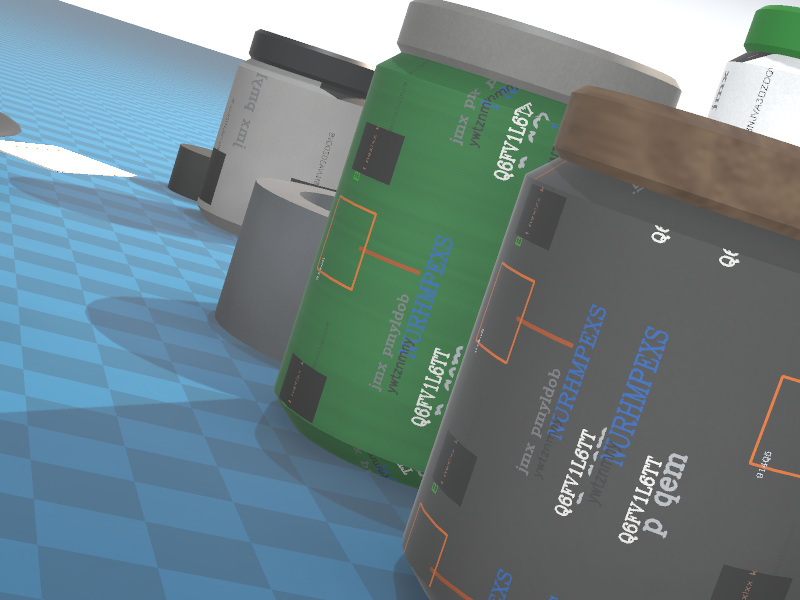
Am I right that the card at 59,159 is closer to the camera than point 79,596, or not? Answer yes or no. No
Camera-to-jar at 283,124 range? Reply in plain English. I'd estimate 65.7 cm.
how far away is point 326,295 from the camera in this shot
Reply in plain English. 35.3 cm, roughly.
